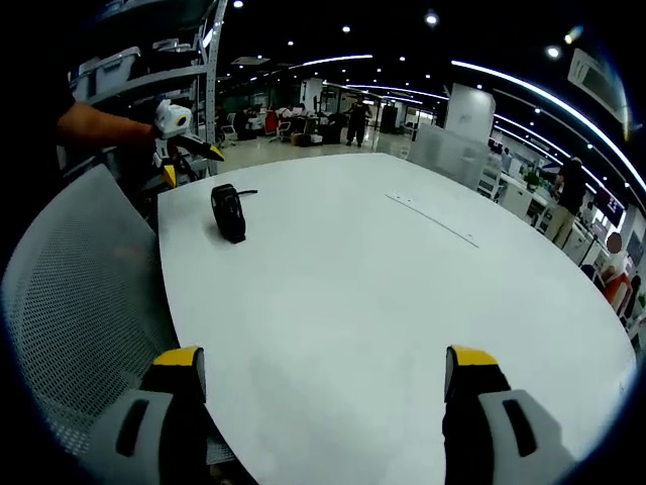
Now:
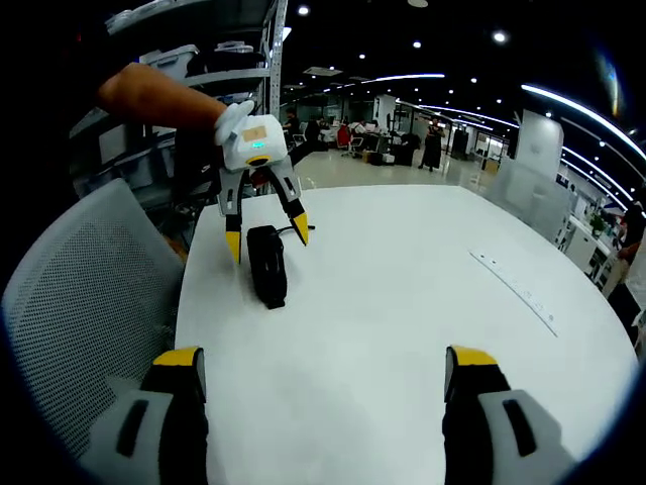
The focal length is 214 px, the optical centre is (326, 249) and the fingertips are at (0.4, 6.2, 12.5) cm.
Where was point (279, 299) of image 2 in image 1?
[241, 235]
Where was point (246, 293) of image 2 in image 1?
[214, 238]
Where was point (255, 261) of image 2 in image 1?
[219, 211]
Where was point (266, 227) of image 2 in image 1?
[227, 185]
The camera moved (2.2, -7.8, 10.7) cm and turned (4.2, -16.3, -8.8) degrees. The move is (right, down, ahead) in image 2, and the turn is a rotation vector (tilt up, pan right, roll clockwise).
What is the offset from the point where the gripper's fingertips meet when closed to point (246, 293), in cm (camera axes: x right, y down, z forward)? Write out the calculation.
In image 1: (214, 238)
Lens distortion: too large to triangulate
Depth ≈ 29.2 cm
Right of the camera ≈ -11.6 cm
Down from the camera ≈ 6.4 cm
From the fingertips = (right, down, depth) - fingertips = (-11.6, 6.4, 29.2) - (0.4, 6.2, 12.5) = (-12.0, 0.2, 16.7) cm
Between the fingers? no
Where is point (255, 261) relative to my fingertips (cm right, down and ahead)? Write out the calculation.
In image 1: (219, 211)
Lens distortion: too large to triangulate
Depth ≈ 26.7 cm
Right of the camera ≈ -9.2 cm
Down from the camera ≈ 1.5 cm
From the fingertips = (right, down, depth) - fingertips = (-9.2, 1.5, 26.7) - (0.4, 6.2, 12.5) = (-9.6, -4.7, 14.2) cm
Between the fingers? no
